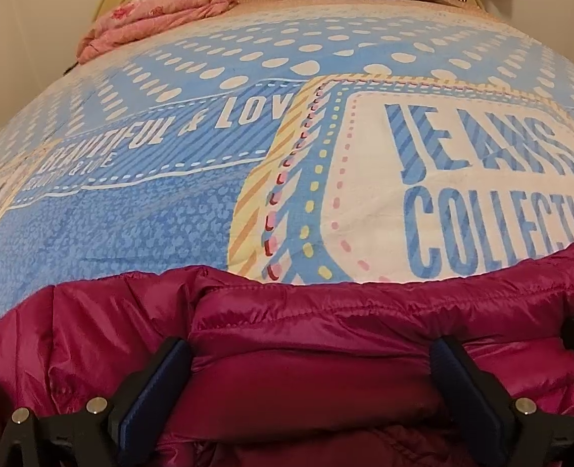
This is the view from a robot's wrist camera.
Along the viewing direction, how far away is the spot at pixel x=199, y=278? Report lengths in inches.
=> about 4.3in
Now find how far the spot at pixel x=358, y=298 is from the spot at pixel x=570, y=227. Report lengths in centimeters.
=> about 13.9cm
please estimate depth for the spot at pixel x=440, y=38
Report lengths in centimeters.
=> about 35.9cm
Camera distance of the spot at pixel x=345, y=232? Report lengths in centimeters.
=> about 13.4cm
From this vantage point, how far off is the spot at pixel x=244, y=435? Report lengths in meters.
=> about 0.075m
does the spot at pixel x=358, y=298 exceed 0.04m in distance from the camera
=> yes
